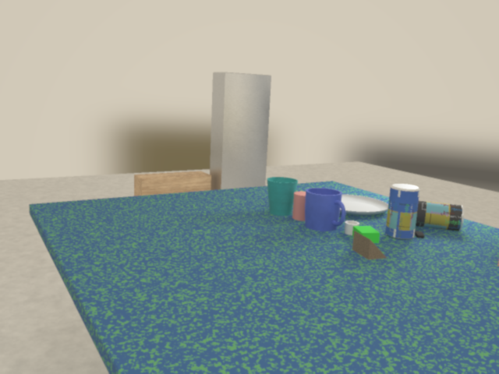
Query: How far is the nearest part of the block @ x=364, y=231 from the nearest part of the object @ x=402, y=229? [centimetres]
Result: 4
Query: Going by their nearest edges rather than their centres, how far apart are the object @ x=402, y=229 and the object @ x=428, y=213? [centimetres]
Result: 6
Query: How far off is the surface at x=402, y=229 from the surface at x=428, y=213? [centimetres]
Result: 14
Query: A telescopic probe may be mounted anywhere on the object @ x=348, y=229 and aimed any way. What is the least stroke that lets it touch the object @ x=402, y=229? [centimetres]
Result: 6
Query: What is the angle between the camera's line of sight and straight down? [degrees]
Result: 78
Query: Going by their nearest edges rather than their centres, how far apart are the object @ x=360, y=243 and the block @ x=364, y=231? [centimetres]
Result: 3
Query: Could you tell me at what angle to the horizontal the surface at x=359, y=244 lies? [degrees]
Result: 90
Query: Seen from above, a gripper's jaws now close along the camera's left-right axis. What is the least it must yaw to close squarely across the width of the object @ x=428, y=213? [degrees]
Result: 73
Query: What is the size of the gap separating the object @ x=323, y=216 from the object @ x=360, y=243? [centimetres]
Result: 10
